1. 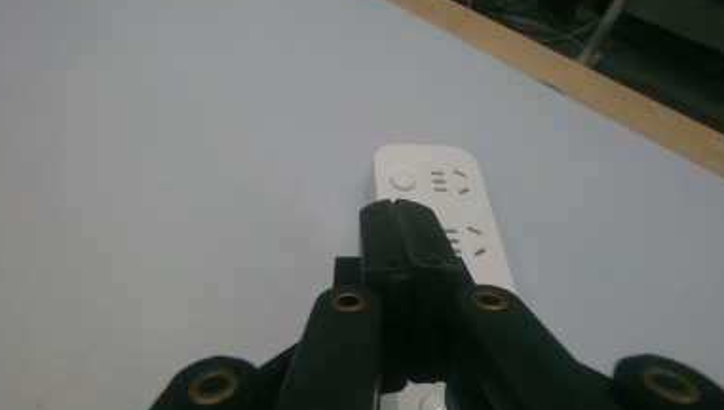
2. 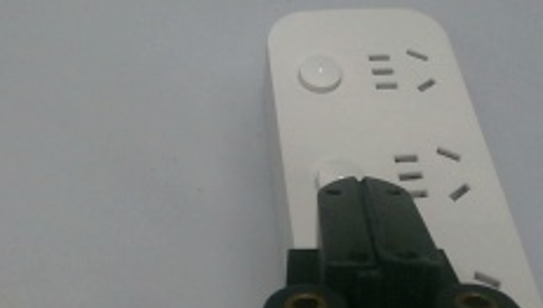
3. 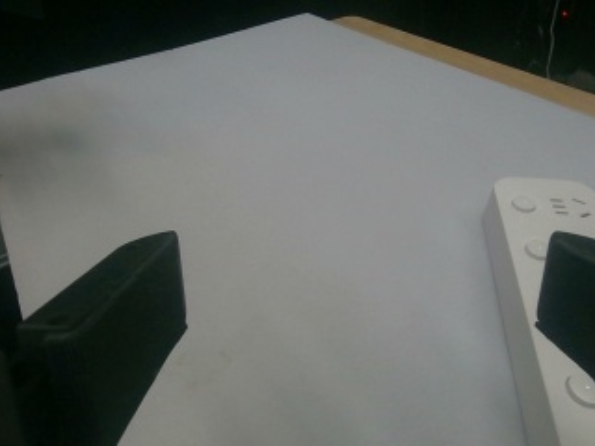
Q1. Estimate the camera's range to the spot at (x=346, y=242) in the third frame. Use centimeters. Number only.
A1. 28.5

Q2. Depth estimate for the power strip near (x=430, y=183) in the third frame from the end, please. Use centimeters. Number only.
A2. 24.8

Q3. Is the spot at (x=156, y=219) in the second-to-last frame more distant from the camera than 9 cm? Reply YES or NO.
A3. YES

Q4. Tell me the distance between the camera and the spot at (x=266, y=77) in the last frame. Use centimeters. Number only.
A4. 51.1

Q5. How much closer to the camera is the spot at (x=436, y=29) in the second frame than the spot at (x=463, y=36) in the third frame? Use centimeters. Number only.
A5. 158.1

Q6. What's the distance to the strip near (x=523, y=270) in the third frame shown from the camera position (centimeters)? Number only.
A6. 21.7

